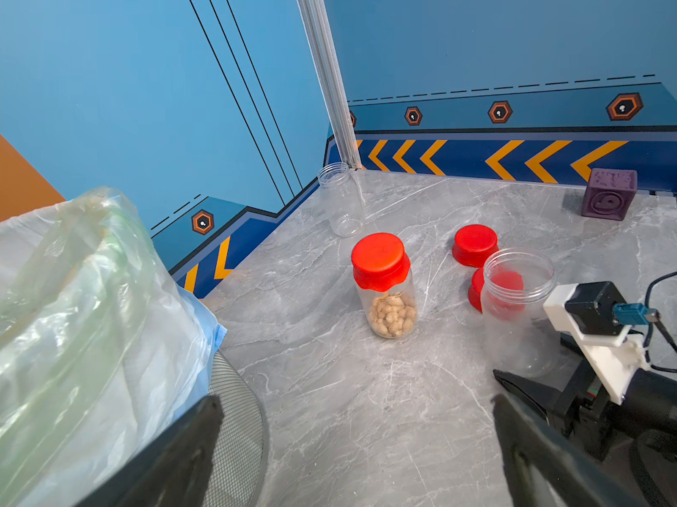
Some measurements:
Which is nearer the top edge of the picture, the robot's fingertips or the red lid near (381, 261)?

the red lid near (381, 261)

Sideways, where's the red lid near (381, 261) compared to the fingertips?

1.0 in right

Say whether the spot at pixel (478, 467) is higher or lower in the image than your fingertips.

lower

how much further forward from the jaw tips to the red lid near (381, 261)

8.8 in

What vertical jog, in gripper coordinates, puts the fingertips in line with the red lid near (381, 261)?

2.8 in down

